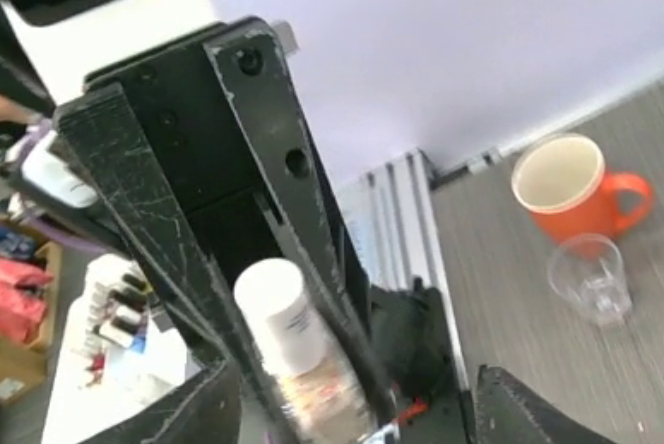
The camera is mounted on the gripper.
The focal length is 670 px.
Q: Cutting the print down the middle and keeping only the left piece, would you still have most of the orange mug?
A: No.
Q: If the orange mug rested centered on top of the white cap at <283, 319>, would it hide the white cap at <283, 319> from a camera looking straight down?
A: Yes.
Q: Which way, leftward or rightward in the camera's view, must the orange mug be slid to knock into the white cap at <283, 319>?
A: Leftward.
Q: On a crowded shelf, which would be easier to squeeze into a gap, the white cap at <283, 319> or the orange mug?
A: The white cap.
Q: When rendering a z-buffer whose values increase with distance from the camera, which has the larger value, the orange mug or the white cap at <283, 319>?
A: The orange mug.
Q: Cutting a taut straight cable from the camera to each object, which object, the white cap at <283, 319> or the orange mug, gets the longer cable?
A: The orange mug.
